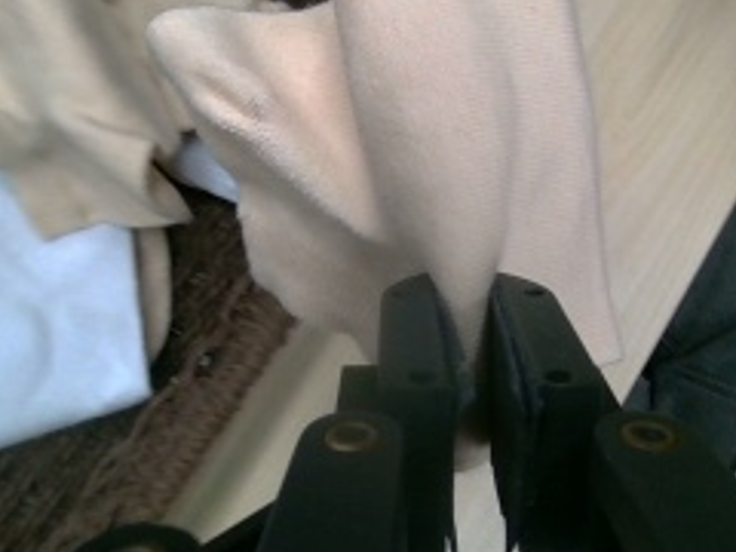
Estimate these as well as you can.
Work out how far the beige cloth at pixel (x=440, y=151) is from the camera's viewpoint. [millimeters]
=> 99
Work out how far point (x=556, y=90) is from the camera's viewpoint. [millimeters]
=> 115
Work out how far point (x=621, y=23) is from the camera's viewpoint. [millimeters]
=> 321
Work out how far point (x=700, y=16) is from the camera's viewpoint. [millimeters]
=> 332
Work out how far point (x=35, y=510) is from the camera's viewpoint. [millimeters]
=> 242
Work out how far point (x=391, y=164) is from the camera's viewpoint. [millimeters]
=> 103
